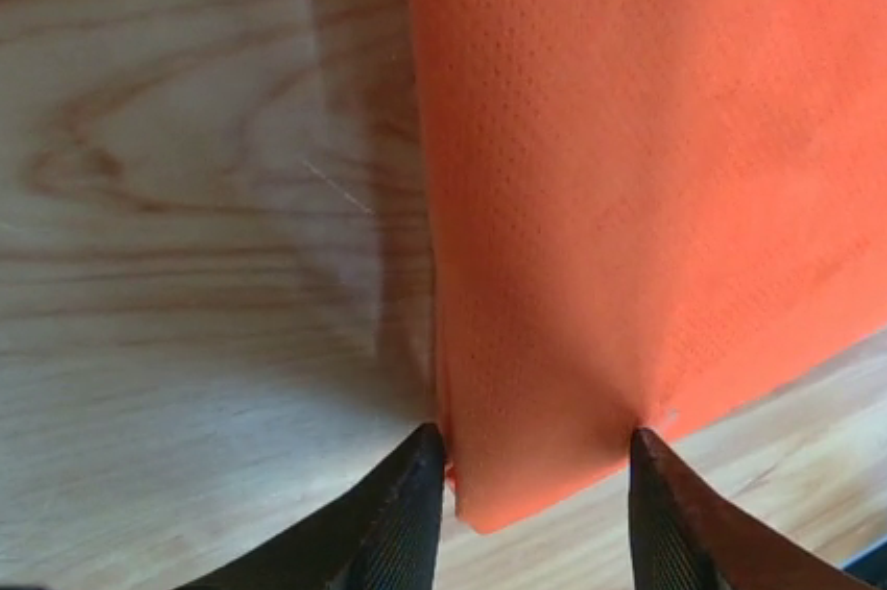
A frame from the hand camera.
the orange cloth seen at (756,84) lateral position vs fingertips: Right: 37 millimetres
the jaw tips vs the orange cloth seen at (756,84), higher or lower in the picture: Lower
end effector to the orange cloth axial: 37 millimetres
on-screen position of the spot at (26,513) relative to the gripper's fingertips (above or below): Below
